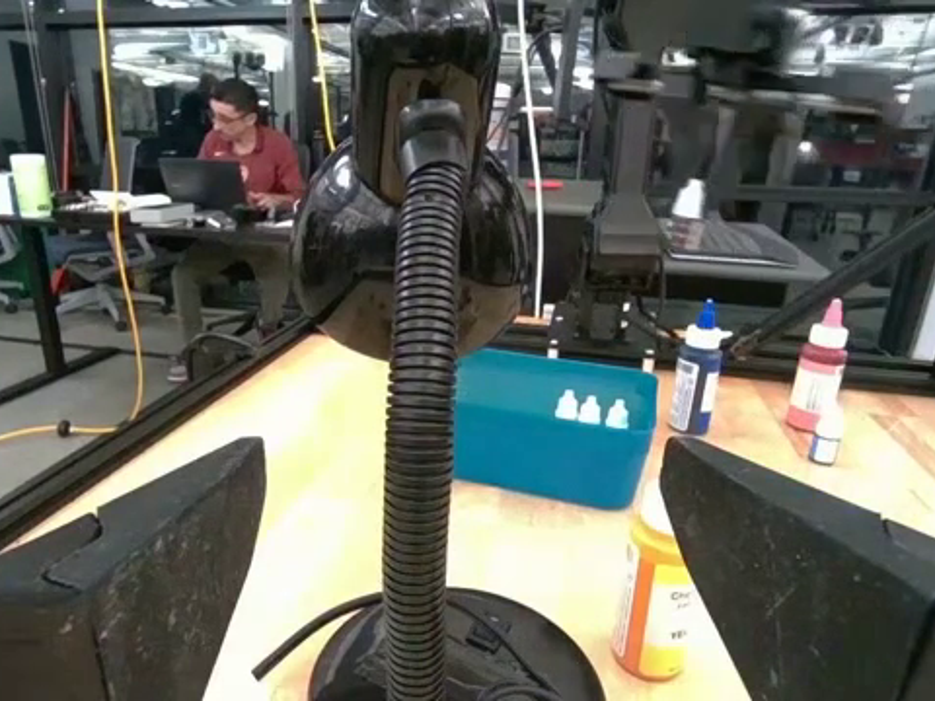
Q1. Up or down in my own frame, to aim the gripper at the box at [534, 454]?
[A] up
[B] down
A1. [B]

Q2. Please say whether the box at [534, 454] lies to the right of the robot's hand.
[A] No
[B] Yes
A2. [B]

